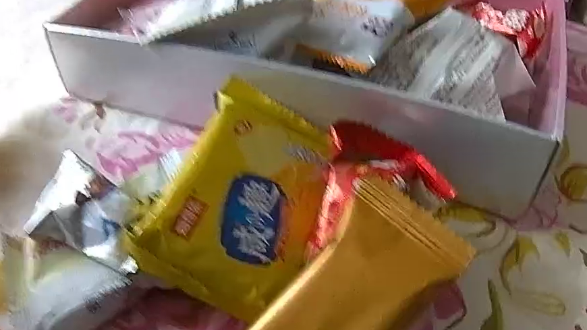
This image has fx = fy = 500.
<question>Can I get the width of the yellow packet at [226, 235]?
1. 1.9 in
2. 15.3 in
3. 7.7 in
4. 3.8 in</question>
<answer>1</answer>
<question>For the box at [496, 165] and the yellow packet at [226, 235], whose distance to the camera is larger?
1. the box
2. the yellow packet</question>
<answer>1</answer>
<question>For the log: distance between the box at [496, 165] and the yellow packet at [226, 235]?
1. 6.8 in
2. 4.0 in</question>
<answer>2</answer>
